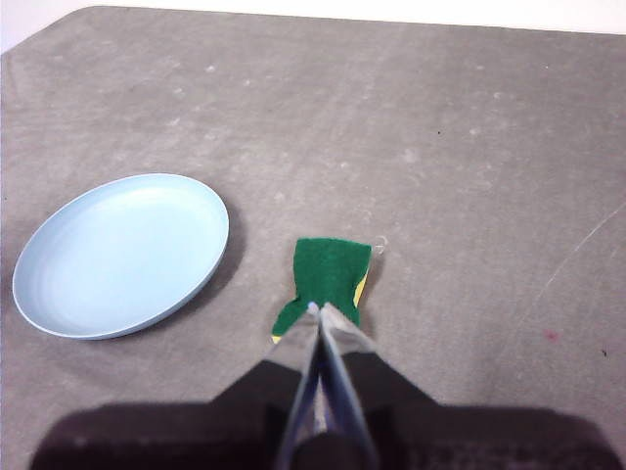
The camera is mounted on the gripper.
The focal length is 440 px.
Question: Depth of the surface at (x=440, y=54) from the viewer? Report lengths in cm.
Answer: roughly 65.7 cm

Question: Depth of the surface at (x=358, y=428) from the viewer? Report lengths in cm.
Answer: roughly 7.9 cm

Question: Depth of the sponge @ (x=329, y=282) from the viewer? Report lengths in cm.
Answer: roughly 35.8 cm

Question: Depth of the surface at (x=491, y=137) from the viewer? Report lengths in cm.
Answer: roughly 51.5 cm

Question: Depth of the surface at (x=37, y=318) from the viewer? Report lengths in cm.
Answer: roughly 38.2 cm

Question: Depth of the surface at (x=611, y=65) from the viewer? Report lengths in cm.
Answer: roughly 59.5 cm

